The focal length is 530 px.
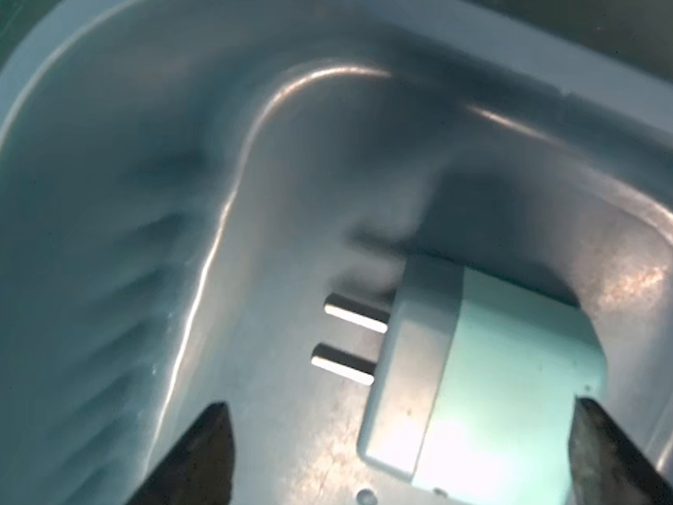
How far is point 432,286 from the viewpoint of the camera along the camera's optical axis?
12.2cm

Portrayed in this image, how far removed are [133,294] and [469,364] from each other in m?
0.09

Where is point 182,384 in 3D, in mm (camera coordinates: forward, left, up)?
(174, 45, -34)

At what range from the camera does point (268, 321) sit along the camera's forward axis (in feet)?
0.53

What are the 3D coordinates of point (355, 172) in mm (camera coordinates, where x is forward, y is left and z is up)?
(141, -6, 21)

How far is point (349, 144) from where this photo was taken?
0.457ft

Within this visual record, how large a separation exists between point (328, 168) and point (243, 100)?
2.8cm

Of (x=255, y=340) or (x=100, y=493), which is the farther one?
(x=100, y=493)

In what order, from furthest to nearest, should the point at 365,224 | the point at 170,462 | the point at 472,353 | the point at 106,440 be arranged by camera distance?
the point at 106,440
the point at 365,224
the point at 472,353
the point at 170,462

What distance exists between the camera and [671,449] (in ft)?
0.46

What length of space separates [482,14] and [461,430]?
9.0 cm

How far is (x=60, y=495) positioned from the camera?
16.4 centimetres

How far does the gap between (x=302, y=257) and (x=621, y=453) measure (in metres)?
0.09

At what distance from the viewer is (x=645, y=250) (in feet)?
0.41

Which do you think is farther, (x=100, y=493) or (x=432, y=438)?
(x=100, y=493)

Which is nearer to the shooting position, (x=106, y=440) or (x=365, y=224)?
(x=365, y=224)

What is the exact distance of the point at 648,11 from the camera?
11.3 centimetres

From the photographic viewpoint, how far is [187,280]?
161 millimetres

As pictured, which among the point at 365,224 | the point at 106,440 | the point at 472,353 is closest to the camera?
the point at 472,353

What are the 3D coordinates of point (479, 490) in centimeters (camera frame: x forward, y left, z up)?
(12.5, -3.2, -4.7)

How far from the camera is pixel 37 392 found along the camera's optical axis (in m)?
0.13

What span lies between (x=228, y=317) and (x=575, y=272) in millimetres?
97
